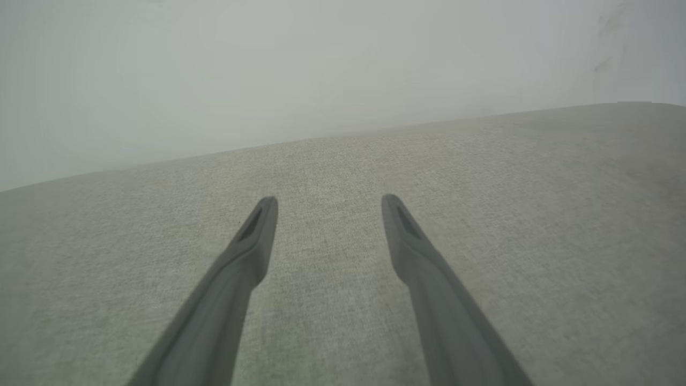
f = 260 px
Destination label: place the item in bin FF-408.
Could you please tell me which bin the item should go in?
The item should go in bin FF-408.
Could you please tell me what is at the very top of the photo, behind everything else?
A pale, plain wall
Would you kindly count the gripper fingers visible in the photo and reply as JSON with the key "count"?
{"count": 2}
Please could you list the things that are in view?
The view shows the grey jaws of a gripper, a greyish fabric-like surface and a pale background.
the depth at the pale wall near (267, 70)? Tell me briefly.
The pale wall near (267, 70) appears at a camera distance of 0.427 m.
